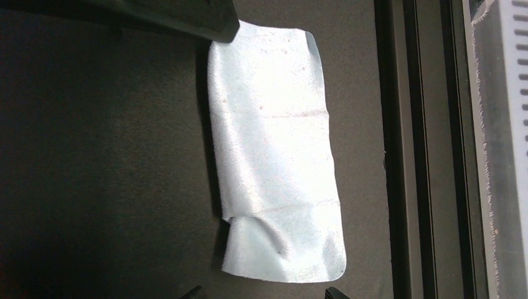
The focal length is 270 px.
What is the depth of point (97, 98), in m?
0.129
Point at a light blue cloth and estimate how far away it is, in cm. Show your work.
Position in the image: (274, 156)
Edge pixels: (264, 26), (285, 282)
Size in pixels = sqrt((285 - 264)^2 + (282 - 26)^2) = 257 px
Real size ≈ 13.0 cm
Distance from the camera = focal length * real size / size in pixels = 270 * 13.0 / 257 = 13.7 cm
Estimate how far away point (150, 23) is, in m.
0.076
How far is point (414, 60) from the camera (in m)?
0.175
